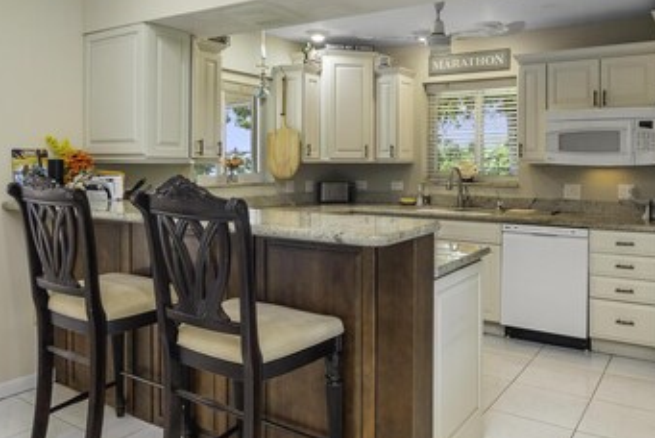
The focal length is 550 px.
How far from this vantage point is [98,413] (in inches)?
90.8

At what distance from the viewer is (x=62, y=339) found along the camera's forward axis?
3369 millimetres

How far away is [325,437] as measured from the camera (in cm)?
219

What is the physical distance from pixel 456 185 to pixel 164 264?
3689mm

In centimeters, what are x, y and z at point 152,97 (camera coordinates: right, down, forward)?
(-102, -73, 322)

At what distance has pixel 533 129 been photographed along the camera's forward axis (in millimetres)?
4370

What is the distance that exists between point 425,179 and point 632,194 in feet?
6.11

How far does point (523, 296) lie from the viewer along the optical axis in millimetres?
4026

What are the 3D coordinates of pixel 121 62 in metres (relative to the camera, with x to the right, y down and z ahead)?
(-1.22, -0.94, 3.25)

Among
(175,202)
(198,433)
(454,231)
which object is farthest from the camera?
(454,231)

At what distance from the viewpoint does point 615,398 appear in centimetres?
311

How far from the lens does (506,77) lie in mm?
4768

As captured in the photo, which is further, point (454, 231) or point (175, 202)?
point (454, 231)

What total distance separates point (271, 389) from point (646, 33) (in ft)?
12.7

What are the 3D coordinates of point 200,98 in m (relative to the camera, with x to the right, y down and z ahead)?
(-0.84, -0.81, 3.61)

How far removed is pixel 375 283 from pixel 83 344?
6.75ft

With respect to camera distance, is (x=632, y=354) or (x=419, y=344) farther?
(x=632, y=354)

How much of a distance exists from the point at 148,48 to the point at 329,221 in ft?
5.74

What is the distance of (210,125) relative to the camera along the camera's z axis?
3.72m

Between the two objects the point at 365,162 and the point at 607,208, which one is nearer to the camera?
the point at 607,208

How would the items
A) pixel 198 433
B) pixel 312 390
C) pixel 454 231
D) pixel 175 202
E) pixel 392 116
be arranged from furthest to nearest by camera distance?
pixel 392 116, pixel 454 231, pixel 198 433, pixel 312 390, pixel 175 202

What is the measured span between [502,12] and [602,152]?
4.28 feet

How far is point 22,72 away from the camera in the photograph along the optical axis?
317 centimetres
